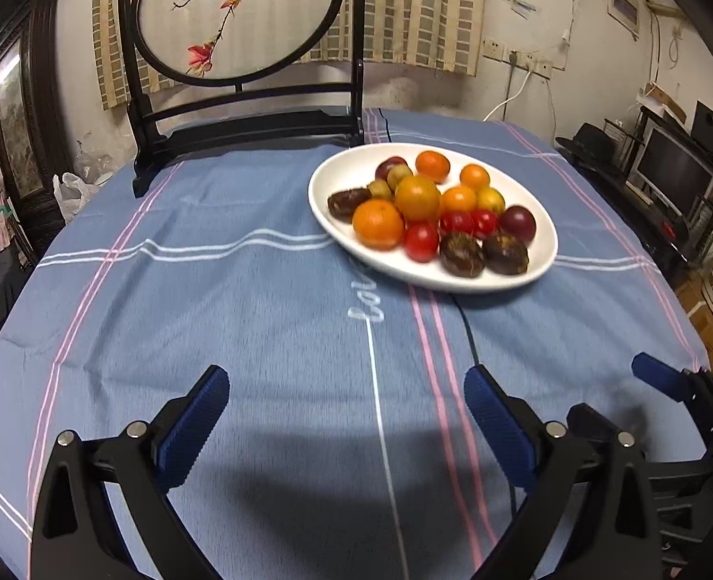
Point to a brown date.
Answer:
(347, 203)

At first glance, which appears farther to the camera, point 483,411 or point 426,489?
point 426,489

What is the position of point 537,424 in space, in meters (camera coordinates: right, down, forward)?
(0.055, 0.040, 0.068)

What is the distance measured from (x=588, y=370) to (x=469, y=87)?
1128 millimetres

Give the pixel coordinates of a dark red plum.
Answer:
(517, 222)

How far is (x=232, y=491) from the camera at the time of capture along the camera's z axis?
0.402 feet

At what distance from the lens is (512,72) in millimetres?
793

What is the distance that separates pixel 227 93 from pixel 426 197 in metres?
0.337

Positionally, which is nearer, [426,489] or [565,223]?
[426,489]

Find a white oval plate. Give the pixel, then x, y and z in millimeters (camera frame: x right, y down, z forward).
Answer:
(345,175), at (-12, -130, 312)

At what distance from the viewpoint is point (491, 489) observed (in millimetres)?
127

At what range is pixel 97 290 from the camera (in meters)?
0.205

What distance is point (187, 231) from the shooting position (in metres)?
0.266

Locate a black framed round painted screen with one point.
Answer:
(236,28)

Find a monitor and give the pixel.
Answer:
(672, 170)

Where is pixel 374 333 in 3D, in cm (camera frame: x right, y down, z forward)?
(1.2, 3.0, 19.8)

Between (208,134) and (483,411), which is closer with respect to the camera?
(483,411)

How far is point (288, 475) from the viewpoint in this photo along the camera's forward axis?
0.439 ft

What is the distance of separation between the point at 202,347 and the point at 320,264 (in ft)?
0.377

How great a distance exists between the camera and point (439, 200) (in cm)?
22.0

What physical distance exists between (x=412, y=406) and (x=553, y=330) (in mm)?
141

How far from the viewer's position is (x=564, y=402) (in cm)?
16.0
